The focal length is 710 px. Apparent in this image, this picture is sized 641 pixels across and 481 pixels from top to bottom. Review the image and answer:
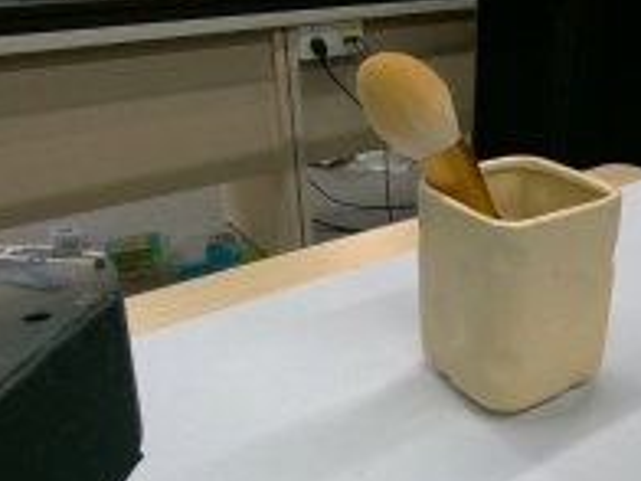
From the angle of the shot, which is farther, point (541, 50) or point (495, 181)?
point (541, 50)

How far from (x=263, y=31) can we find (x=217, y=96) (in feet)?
0.597

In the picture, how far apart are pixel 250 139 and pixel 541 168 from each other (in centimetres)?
142.3

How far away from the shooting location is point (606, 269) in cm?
33.3

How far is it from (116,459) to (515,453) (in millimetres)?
277

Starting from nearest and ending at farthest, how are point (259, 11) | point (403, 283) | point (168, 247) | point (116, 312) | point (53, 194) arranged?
point (116, 312)
point (403, 283)
point (259, 11)
point (53, 194)
point (168, 247)

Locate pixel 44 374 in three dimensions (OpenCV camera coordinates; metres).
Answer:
(-0.028, 0.014, 0.076)

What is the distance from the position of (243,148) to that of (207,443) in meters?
1.444

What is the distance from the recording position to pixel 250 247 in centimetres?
217.5

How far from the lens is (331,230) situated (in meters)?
2.241

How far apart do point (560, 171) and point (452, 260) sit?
82 mm

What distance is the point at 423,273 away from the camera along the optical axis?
0.369 m

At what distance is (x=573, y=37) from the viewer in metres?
1.353

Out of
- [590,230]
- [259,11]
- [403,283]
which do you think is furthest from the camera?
[259,11]

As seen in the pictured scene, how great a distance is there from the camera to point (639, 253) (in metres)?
0.513

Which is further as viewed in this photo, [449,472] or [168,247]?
[168,247]

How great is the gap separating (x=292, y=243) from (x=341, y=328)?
4.923ft

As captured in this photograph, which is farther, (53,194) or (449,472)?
(53,194)

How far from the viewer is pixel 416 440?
0.343 metres

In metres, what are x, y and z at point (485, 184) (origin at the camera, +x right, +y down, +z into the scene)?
(0.084, -0.028, 0.352)

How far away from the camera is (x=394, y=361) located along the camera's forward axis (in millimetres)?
410

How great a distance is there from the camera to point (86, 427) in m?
0.083

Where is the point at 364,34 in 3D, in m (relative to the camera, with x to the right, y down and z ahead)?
(0.116, -0.509, 1.777)
